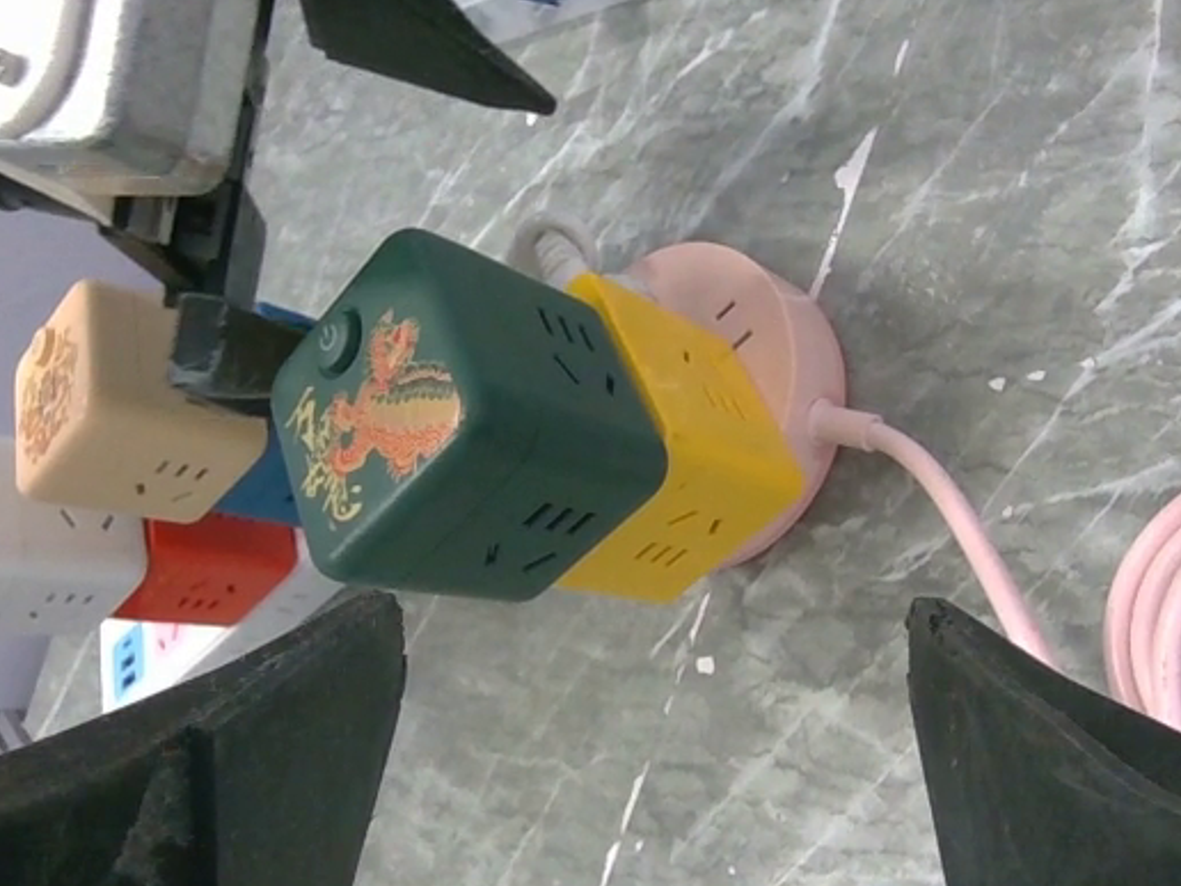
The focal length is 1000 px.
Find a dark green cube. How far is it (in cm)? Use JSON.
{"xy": [474, 454], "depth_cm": 18.0}
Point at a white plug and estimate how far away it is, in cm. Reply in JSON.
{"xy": [28, 564], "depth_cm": 33.5}
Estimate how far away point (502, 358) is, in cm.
18.6
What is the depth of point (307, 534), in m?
0.199
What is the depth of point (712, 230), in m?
0.348
